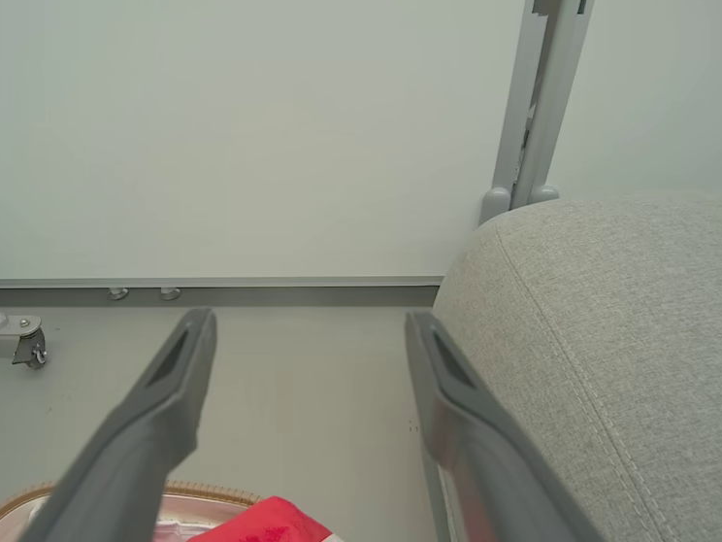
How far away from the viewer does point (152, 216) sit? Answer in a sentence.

The depth of point (152, 216) is 758 mm.

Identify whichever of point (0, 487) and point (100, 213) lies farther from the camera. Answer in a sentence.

Depth comparison of point (0, 487) and point (100, 213): the farther is point (100, 213).

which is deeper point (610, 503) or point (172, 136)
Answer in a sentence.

In terms of distance to the camera, between point (610, 503) and point (172, 136) the larger belongs to point (172, 136).

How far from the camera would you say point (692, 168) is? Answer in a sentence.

Point (692, 168) lies at roughly 754 mm from the camera.

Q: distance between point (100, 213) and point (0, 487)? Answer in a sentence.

The 3D distance between point (100, 213) and point (0, 487) comes to 442 mm.

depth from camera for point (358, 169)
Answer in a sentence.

Along the camera's viewing axis, point (358, 169) is 735 mm out.

